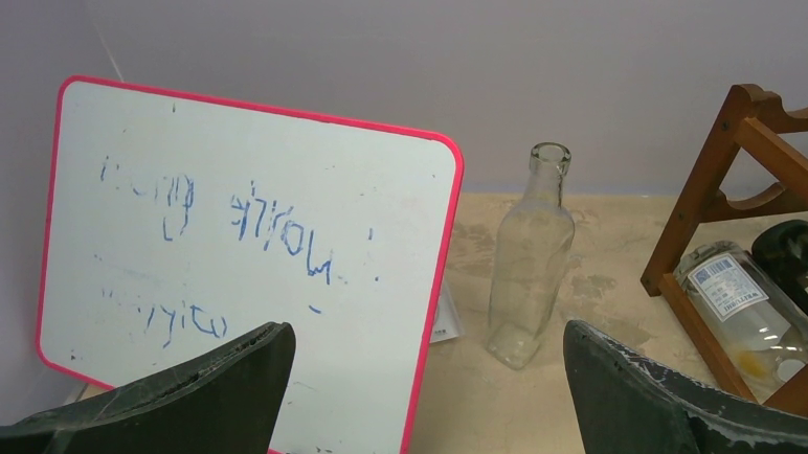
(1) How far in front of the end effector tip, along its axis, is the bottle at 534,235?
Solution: About 17.9 centimeters, forward only.
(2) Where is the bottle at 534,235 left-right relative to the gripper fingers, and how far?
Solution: Maybe 7.7 centimeters right.
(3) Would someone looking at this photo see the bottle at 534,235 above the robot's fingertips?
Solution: Yes.
